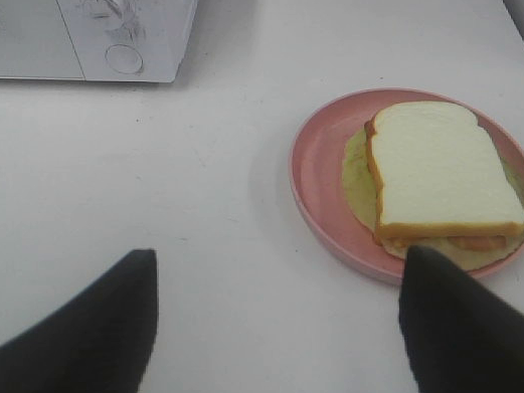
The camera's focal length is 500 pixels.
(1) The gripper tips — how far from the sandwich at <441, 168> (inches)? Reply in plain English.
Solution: 12.4 inches in a straight line.
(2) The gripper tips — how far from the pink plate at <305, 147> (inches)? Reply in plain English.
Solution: 13.6 inches in a straight line.
